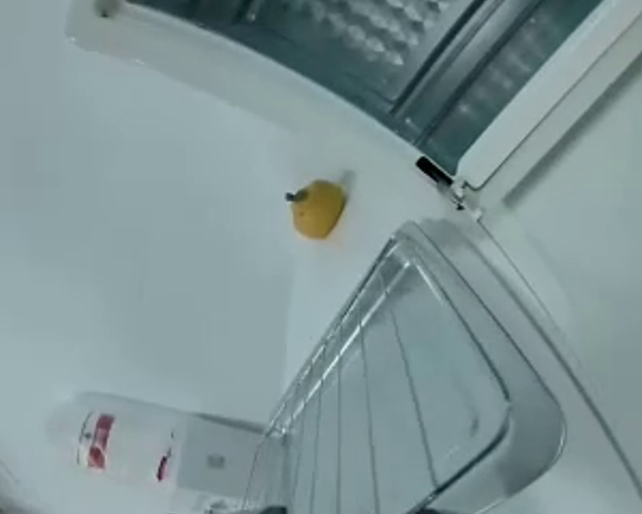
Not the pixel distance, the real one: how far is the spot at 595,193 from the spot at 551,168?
Close to 3.8 cm.

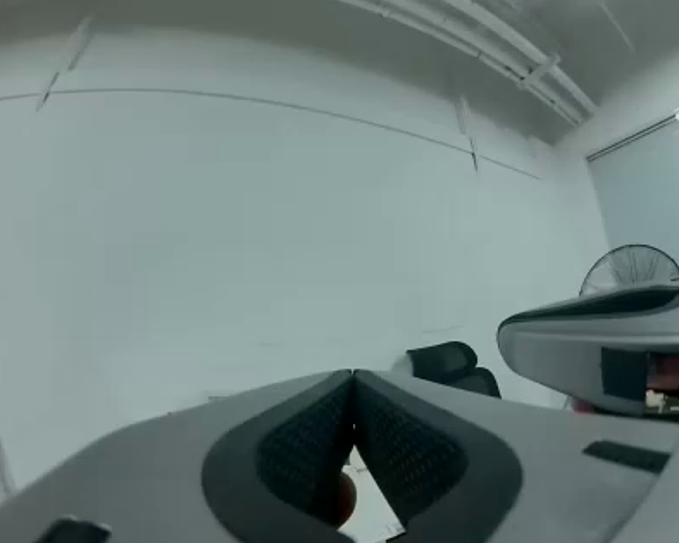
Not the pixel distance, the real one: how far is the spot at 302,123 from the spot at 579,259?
Close to 258.0 cm.

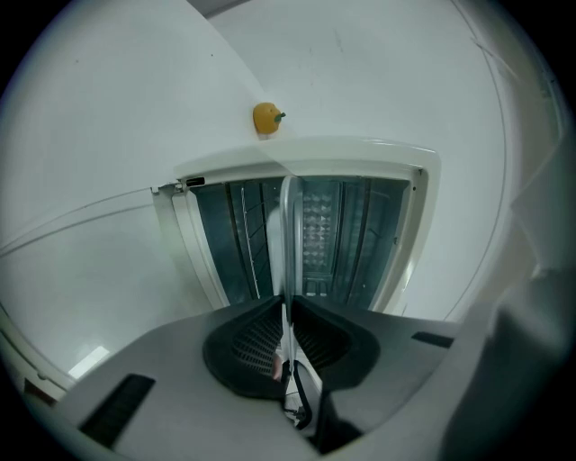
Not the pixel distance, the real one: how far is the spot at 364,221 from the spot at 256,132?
Close to 39.2 cm.

